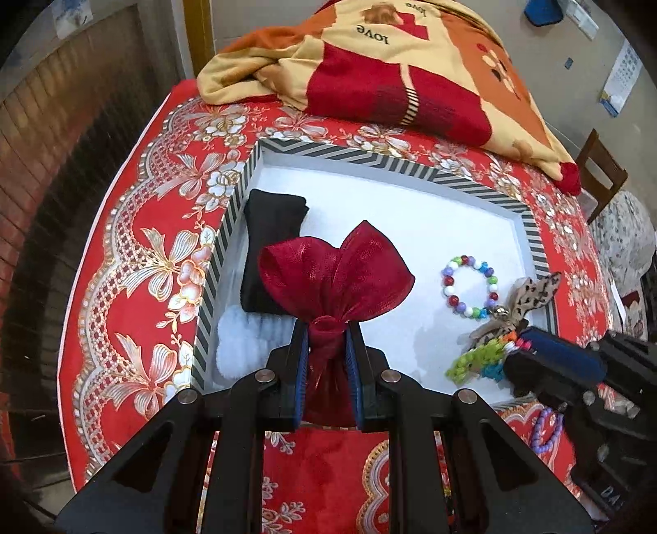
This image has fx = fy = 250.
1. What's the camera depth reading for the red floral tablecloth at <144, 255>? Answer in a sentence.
Looking through the camera, the red floral tablecloth at <144, 255> is about 190 mm away.
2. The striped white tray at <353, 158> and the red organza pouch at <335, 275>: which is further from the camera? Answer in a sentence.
Checking the striped white tray at <353, 158> against the red organza pouch at <335, 275>, the farther from the camera turns out to be the striped white tray.
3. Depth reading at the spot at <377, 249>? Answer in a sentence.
The spot at <377, 249> sits 128 mm from the camera.
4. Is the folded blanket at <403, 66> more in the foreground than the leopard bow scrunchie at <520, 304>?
no
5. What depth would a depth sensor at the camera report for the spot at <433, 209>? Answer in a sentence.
The spot at <433, 209> lies at roughly 247 mm from the camera.
